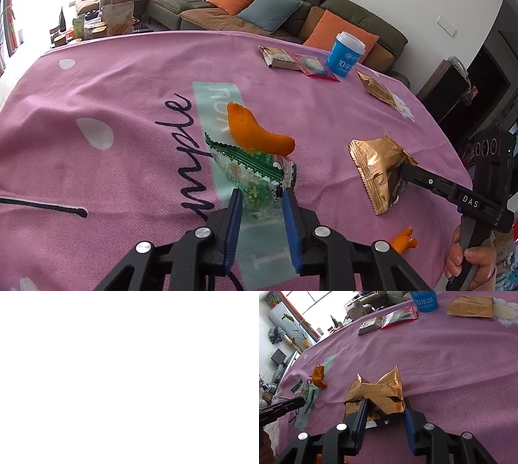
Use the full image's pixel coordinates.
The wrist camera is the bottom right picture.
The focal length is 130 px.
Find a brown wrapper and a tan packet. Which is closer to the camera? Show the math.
Brown wrapper: pixel (369, 326), depth ≈ 27.9 cm
Tan packet: pixel (470, 306), depth ≈ 17.2 cm
Depths: 17.2 < 27.9
Closer: tan packet
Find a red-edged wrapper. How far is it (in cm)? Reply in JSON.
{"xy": [400, 315], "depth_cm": 25.7}
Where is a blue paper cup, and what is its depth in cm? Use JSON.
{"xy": [423, 295], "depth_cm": 20.9}
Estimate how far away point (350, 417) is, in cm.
8.9
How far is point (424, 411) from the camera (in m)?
0.118
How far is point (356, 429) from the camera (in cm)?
7.4
